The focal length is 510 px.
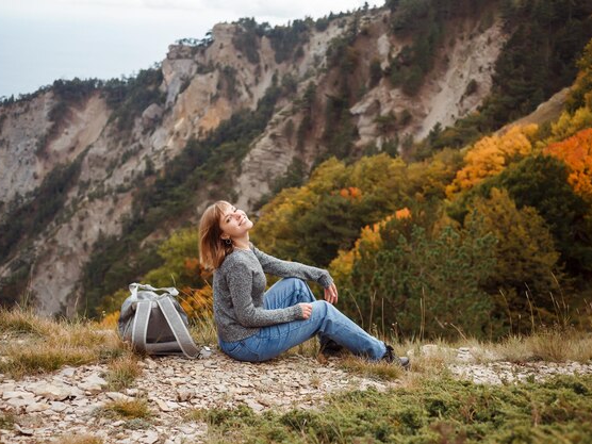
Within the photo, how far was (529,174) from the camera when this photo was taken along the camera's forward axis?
2232cm

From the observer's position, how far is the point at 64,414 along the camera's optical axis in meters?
3.43

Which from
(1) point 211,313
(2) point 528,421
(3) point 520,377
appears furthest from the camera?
(1) point 211,313

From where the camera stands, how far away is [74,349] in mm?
4443

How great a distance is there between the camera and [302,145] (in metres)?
66.6

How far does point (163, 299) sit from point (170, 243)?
126 ft

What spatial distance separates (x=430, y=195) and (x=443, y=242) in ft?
66.5

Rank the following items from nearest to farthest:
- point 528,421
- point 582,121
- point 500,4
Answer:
point 528,421
point 582,121
point 500,4

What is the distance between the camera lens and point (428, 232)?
66.5ft

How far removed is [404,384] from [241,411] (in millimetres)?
1293

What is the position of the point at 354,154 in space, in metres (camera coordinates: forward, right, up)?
(58.61, 6.73, 7.78)

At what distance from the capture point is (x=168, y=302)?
14.9 feet

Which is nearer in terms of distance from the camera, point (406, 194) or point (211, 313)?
point (211, 313)

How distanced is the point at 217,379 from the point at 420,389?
5.37 feet

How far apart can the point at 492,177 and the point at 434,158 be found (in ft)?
34.9

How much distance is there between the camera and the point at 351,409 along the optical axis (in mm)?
3271

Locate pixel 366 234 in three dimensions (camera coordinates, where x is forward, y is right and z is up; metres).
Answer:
(26.08, 3.66, -0.66)

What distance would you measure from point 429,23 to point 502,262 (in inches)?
1882

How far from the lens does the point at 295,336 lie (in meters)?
4.52

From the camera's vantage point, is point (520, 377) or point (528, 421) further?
point (520, 377)

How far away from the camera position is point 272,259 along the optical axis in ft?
16.3

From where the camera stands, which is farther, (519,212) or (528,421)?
(519,212)

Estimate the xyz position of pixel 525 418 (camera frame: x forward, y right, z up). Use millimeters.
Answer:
(2604, 1187, -1019)
